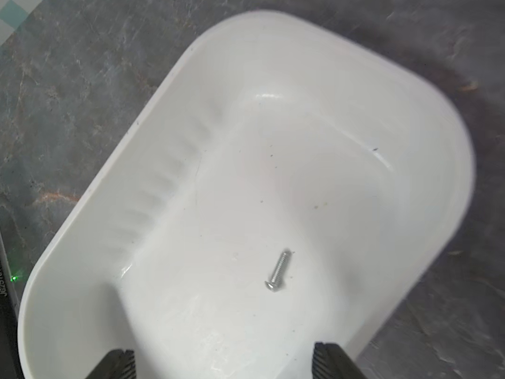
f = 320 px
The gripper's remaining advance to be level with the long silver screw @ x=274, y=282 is 94 millimetres.
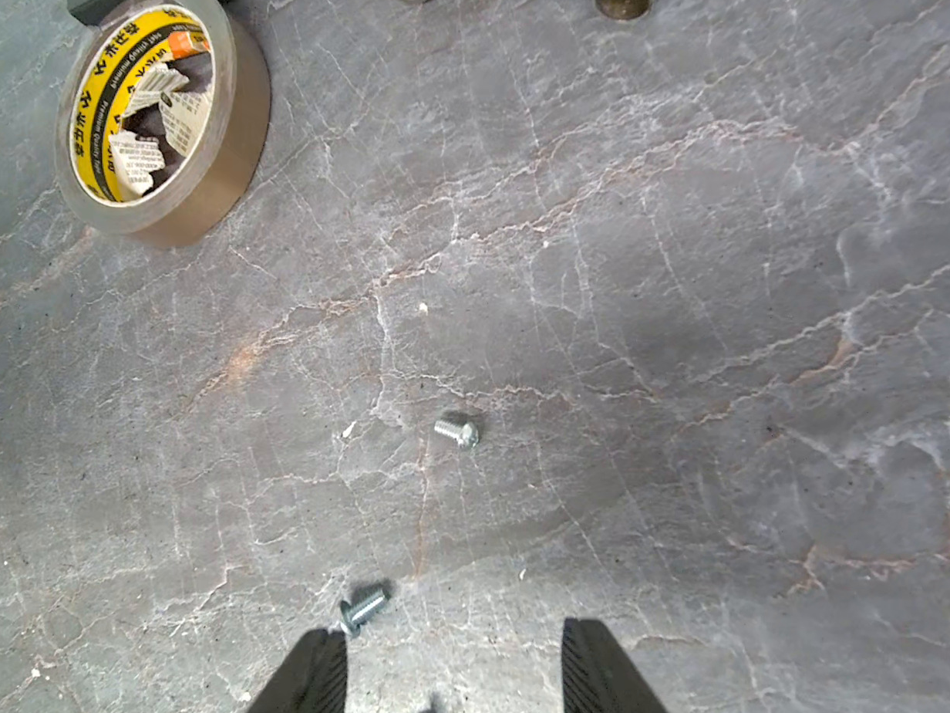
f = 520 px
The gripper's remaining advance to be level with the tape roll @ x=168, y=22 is 194 millimetres.
